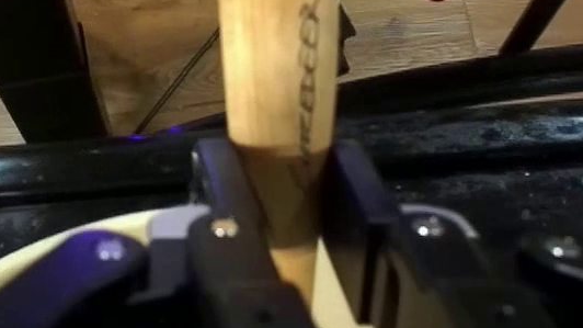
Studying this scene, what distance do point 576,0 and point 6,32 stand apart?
3.863ft

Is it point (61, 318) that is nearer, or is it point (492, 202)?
point (61, 318)

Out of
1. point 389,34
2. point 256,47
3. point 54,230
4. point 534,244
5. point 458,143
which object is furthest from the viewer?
point 389,34

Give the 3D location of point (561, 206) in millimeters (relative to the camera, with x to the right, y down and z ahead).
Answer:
(107, 17, 354)

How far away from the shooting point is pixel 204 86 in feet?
4.50

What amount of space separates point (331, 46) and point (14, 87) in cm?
52.8

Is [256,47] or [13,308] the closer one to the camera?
[13,308]

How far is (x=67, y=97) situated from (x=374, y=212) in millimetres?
568

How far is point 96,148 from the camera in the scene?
13.29 inches

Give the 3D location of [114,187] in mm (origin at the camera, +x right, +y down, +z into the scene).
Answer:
(-74, 10, 332)

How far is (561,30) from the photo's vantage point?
1.47m

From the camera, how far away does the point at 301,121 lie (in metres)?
0.16

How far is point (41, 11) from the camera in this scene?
54.0 cm

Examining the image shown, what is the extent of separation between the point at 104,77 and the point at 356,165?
125.0 centimetres

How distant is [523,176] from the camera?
35.7cm

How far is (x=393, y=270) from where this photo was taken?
134mm

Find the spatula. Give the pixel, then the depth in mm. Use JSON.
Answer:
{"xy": [275, 1], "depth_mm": 154}

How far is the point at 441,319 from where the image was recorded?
10.8cm
